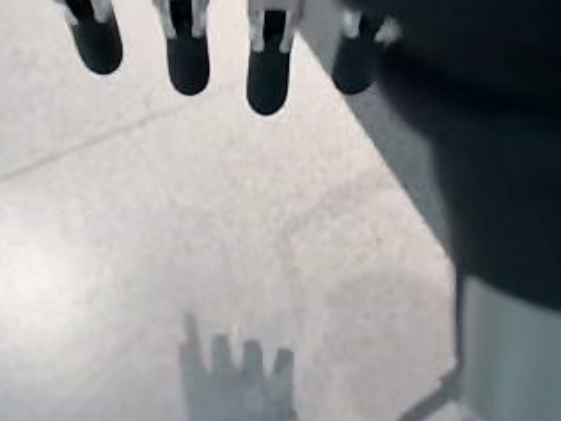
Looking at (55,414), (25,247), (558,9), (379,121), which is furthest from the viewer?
(379,121)

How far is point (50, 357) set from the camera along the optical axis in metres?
0.372

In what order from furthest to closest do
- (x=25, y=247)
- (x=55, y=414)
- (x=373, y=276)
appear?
(x=373, y=276), (x=25, y=247), (x=55, y=414)

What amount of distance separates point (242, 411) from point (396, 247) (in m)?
0.187

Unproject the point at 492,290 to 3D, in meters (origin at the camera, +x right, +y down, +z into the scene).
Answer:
(0.029, 0.011, 0.078)

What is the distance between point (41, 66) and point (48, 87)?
0.022m

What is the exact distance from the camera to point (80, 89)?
47.0 cm

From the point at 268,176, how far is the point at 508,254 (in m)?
0.401

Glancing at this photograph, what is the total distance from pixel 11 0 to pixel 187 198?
23.4 centimetres

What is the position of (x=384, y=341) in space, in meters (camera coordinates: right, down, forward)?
(0.081, 0.103, 0.431)

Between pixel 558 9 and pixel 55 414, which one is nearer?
pixel 558 9

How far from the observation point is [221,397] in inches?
15.17

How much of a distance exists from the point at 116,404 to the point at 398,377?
8.30 inches

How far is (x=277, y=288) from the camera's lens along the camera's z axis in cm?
43.0

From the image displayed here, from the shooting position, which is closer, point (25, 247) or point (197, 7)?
point (197, 7)

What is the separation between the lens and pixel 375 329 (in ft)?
1.421

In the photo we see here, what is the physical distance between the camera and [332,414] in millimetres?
398

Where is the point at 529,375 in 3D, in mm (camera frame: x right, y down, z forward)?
(35, 24, 79)

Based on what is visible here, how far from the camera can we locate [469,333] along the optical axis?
85 mm

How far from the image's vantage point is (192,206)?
44.5 cm

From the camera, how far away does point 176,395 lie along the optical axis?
379mm

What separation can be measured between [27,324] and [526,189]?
0.383 metres
